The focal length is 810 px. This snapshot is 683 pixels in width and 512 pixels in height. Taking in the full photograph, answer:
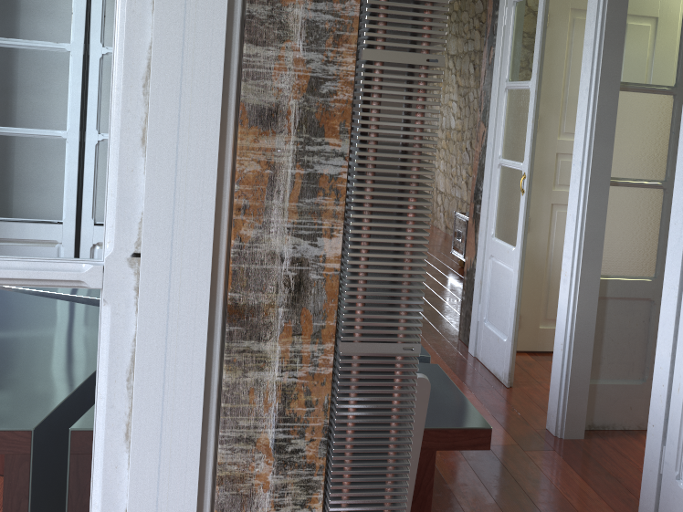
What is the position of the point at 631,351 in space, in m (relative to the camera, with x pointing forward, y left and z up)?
(3.81, -1.36, -0.45)

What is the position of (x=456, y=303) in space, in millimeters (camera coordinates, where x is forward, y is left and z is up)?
(6121, -862, -352)

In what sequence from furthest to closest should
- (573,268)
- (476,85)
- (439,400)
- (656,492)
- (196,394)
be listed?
(476,85) → (573,268) → (656,492) → (439,400) → (196,394)

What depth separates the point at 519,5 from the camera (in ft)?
14.1

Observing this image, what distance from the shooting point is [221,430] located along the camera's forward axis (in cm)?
114

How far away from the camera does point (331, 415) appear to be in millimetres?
1180

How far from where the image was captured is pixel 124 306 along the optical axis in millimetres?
1108

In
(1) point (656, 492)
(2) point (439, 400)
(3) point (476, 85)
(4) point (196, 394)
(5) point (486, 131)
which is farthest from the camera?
(3) point (476, 85)

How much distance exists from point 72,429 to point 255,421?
0.25 metres

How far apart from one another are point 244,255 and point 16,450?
0.41 meters

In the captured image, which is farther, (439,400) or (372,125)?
(439,400)

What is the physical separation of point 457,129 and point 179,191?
27.9 ft

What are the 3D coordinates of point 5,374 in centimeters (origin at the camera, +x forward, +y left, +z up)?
(112, 45, -16)

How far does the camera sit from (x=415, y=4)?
1.08m

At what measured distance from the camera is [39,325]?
3.65 ft

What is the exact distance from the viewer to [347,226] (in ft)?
3.65

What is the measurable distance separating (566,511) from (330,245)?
2.31m

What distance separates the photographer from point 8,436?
1.13 m

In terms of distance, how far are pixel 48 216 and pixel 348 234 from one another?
400 millimetres

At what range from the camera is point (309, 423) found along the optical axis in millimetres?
1161

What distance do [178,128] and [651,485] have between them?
2.49 m

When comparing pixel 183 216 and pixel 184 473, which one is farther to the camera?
pixel 184 473

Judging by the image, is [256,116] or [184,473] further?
[184,473]
